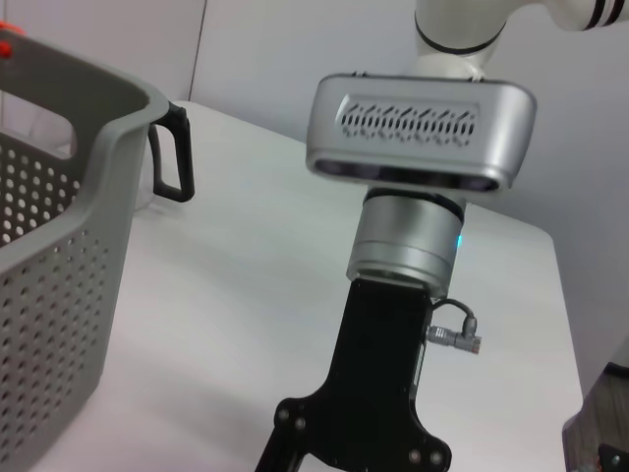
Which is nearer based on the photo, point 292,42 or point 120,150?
point 120,150

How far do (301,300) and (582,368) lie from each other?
0.661 metres

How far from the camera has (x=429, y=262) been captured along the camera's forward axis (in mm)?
268

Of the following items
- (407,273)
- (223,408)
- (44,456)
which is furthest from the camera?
(223,408)

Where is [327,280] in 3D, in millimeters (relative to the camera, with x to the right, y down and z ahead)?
(19, 39, 572)

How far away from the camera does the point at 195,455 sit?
14.10 inches

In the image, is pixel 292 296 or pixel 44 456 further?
pixel 292 296

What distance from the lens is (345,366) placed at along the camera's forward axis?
0.262m

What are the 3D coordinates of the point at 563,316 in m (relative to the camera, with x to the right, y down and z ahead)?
(0.269, 0.080, 0.635)

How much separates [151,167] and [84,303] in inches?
13.05

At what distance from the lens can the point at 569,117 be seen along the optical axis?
32.65 inches

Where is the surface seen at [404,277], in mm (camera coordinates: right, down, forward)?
(43, 17, 266)

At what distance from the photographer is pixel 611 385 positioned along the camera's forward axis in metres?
1.755

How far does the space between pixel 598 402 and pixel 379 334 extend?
1.648 meters

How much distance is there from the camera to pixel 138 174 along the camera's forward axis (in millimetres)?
311

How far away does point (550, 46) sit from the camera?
0.800 meters

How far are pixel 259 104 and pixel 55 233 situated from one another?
71.2cm

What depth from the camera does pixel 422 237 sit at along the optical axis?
0.271 m

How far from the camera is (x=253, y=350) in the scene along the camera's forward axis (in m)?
0.455

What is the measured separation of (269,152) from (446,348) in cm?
40.8

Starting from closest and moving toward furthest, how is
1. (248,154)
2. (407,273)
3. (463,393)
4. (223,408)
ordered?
1. (407,273)
2. (223,408)
3. (463,393)
4. (248,154)

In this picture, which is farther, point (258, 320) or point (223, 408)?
point (258, 320)

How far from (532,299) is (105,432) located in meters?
0.467
